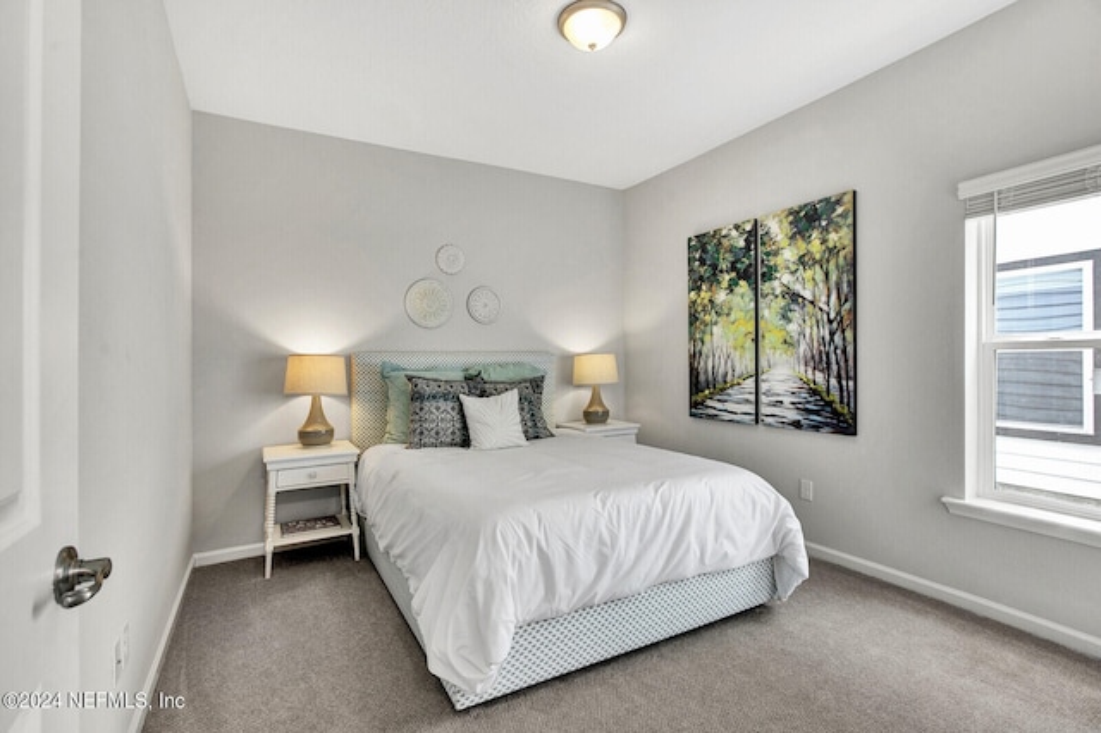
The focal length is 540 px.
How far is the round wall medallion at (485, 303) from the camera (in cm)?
419.1
